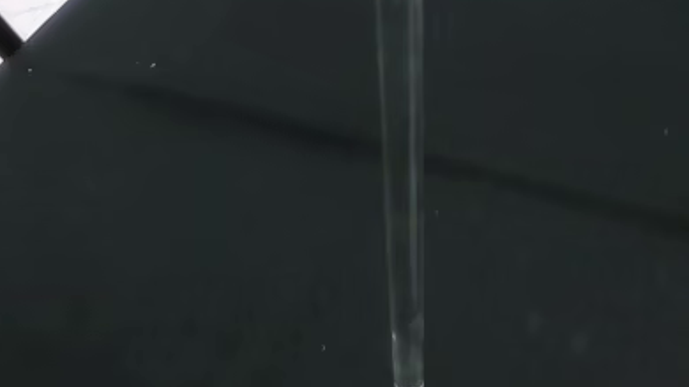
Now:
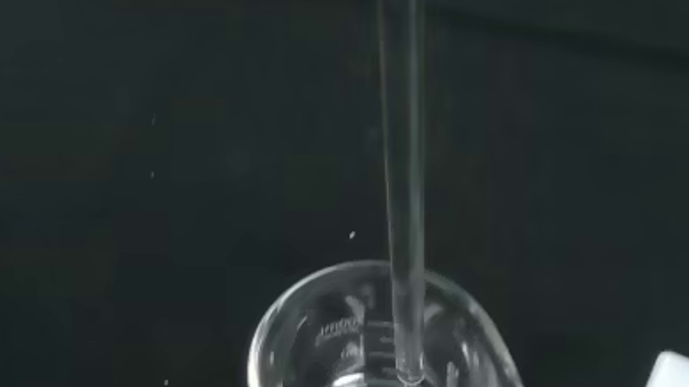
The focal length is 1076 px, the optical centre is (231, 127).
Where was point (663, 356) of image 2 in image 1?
out of view
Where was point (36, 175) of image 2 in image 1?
[218, 341]
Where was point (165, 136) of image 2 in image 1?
[337, 309]
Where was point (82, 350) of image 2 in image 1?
out of view
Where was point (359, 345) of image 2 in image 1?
out of view
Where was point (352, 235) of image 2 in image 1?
out of view
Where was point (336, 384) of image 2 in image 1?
out of view
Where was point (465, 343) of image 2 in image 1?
out of view
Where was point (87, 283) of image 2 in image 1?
out of view
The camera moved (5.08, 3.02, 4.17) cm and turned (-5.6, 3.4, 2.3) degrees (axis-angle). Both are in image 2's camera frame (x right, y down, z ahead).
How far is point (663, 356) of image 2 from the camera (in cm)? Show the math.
Same point in image 1: out of view, so can't triangulate
Depth ≈ 28.5 cm
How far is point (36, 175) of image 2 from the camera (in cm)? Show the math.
Same point in image 1: (218, 341)
Lens distortion: small
With the camera's turn undone = (218, 341) rotated by (5.6, -3.4, -2.3) degrees = (161, 235)
Disparity in x = 161 - 36 = 125 px
Pixels from centre = 161 - 231 = -70 px
Depth = (focal length · move right - pixels from centre · move ahead) / disparity = (1076 · 5.08 - (-70) · 4.17) / 125 = (5466.08 - (-291.9)) / 125 = 5757.98 / 125 = 46.1 cm
